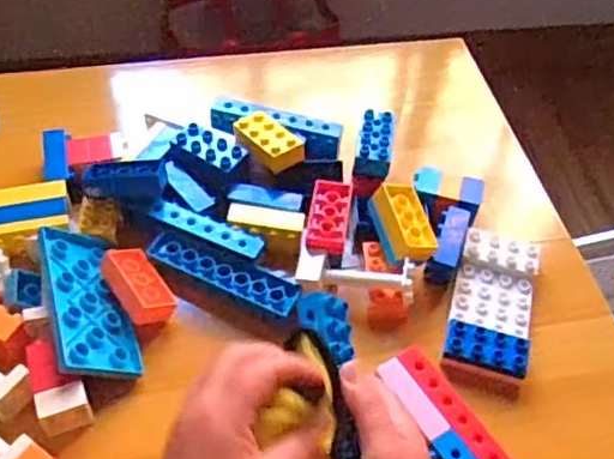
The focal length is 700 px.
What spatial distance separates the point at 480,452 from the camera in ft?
1.549

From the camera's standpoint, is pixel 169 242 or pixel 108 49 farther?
pixel 108 49

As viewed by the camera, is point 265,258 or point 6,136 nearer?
point 265,258

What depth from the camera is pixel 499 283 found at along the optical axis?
1.911 feet

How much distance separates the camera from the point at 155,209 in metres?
0.584

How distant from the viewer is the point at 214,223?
582 mm

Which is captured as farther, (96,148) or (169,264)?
(96,148)

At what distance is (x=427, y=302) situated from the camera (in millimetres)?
583

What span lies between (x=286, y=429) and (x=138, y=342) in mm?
182

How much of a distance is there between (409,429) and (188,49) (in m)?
0.969

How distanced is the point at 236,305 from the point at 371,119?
212 mm

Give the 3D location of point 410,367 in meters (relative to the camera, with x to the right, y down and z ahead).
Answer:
(0.076, 0.101, 0.510)

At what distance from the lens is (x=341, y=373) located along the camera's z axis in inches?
17.55

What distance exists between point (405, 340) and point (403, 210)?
0.357ft

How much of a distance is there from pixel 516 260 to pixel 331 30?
0.808 metres

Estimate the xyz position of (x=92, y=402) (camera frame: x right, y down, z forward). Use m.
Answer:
(-0.155, 0.125, 0.509)

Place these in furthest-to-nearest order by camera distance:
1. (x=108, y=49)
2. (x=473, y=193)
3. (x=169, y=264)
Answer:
(x=108, y=49)
(x=473, y=193)
(x=169, y=264)

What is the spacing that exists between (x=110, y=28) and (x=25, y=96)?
0.540 m

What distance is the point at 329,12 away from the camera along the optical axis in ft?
4.151

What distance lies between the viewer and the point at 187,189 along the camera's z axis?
60.2cm

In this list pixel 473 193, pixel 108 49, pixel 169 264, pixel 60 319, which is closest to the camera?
pixel 60 319

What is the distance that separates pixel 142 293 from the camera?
1.766 ft

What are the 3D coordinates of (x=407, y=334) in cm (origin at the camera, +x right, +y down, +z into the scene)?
(8.3, 8.8, 57.9)
